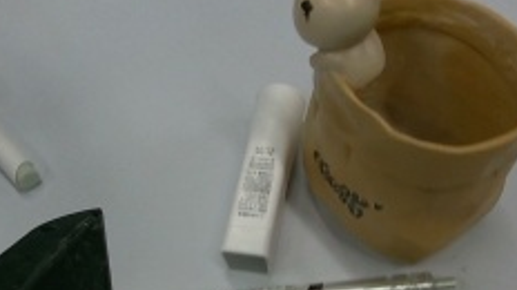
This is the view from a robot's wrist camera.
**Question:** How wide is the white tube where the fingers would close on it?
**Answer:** 20 mm

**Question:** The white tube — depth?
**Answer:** 205 mm

